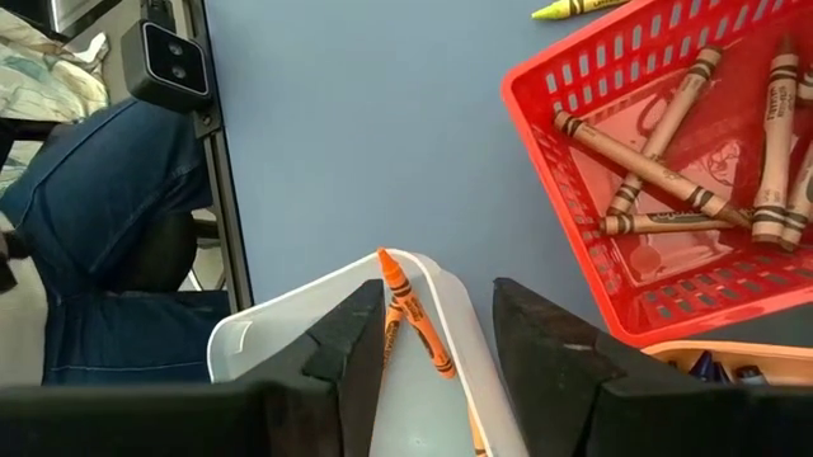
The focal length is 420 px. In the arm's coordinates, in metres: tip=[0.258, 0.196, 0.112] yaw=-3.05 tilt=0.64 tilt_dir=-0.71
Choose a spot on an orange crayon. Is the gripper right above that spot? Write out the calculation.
Orange crayon: pixel (413, 319)
Where the gripper would land: (528, 282)
Error right in the picture ≈ -0.042 m
Error up in the picture ≈ -0.015 m
Picture right, in the arm's axes = (cos(yaw), sin(yaw)) = (cos(-3.05), sin(-3.05)) = (-0.996, -0.091)
Picture up, in the arm's axes = (-sin(yaw), cos(yaw)) = (0.091, -0.996)
Move = error right × picture right + error up × picture up = -0.042 × (-0.996, -0.091) + (-0.015) × (0.091, -0.996) = (0.040, 0.019) m
Goal = tip + move = (0.258, 0.196) + (0.040, 0.019) = (0.298, 0.215) m
Distance to move = √(0.040² + 0.019²) = 0.044 m
Lined up (within 0.02 m)? 0.044 ≥ 0.02, so no
